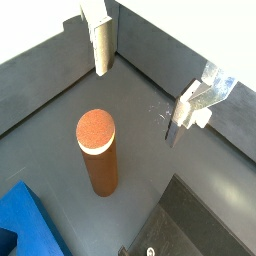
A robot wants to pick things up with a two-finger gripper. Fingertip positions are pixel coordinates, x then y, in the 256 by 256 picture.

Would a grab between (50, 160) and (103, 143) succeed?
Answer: No

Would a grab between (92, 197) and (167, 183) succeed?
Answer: No

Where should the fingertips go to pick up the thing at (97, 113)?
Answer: [[72, 157], [124, 141]]

